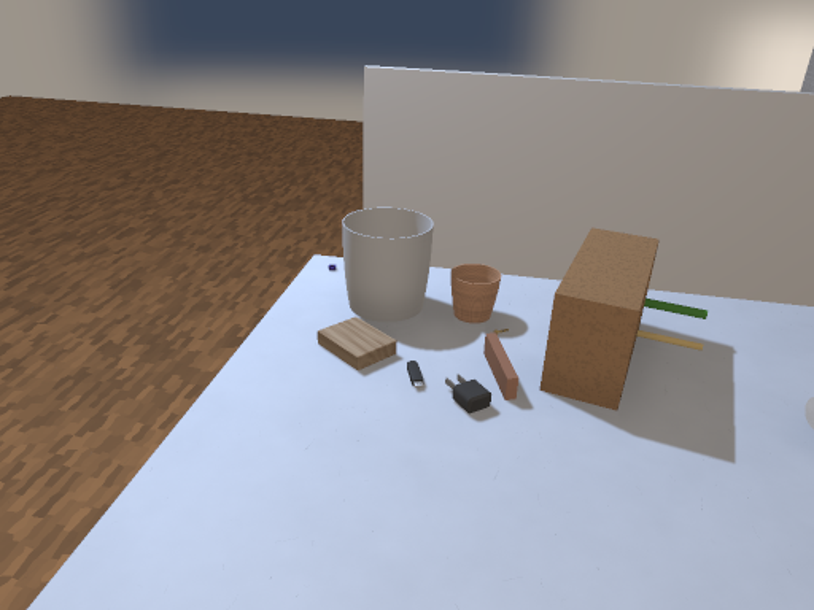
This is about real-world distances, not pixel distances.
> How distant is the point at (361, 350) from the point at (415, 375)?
60 mm
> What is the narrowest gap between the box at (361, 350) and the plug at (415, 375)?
23 mm
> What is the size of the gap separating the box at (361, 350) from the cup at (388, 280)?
23 mm
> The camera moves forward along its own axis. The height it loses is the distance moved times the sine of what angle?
27°
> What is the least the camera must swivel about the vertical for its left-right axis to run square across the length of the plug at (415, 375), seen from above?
11°
